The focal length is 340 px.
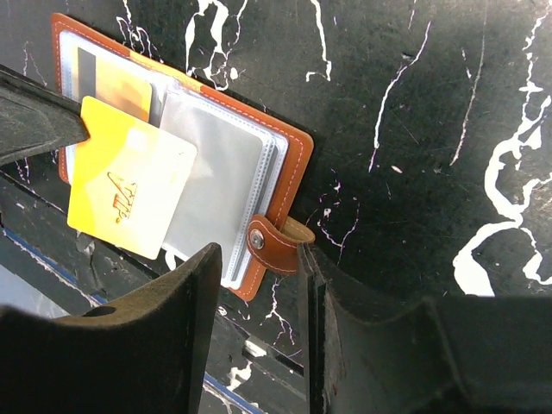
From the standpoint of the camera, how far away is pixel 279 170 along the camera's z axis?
0.147 m

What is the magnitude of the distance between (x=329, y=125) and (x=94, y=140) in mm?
113

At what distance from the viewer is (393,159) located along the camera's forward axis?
0.427 ft

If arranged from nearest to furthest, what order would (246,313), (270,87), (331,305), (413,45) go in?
(331,305) → (413,45) → (270,87) → (246,313)

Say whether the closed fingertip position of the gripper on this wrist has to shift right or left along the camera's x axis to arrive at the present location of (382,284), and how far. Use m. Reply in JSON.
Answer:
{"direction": "right", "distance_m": 0.056}

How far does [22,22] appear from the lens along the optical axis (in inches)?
7.69

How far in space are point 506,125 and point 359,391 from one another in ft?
0.319

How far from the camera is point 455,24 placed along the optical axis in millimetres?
105

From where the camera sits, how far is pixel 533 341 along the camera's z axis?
3.2 centimetres

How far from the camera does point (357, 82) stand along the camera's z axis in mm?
125

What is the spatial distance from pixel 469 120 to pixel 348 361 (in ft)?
0.308

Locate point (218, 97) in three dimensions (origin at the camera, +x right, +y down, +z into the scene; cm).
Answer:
(-2.6, -5.0, 15.1)

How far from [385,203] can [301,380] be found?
134mm

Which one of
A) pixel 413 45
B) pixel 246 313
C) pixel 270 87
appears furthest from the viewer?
pixel 246 313

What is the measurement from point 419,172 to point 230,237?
9.2 centimetres

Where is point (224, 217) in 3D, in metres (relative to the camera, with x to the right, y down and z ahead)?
(-0.025, 0.004, 0.165)

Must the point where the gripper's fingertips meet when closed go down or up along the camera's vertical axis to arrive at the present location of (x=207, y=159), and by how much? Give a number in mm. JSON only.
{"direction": "up", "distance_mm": 40}

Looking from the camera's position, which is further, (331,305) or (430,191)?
(430,191)

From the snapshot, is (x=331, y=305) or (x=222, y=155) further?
(x=222, y=155)

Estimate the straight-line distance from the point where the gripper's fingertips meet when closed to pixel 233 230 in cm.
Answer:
2.3

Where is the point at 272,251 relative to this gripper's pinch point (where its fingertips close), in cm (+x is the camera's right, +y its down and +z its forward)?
(0.6, 0.2, 0.7)

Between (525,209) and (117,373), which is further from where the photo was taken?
(525,209)

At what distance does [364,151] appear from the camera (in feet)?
0.439

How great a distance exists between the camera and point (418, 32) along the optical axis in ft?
0.361

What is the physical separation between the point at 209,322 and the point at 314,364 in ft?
0.130

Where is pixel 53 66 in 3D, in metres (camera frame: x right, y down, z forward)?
(-0.132, -0.085, 0.199)

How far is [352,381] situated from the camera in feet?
0.208
